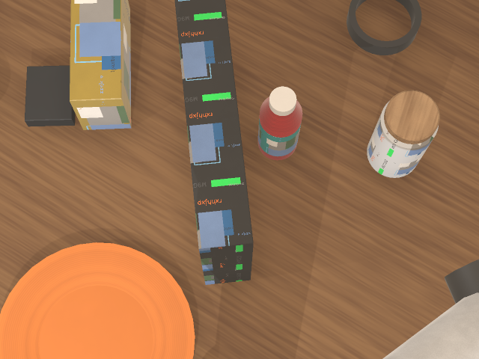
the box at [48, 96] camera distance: 110.6 centimetres.
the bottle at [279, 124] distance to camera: 100.2 centimetres.
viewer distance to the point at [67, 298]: 105.0 centimetres.
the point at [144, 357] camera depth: 103.0 centimetres.
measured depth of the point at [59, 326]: 104.0 centimetres.
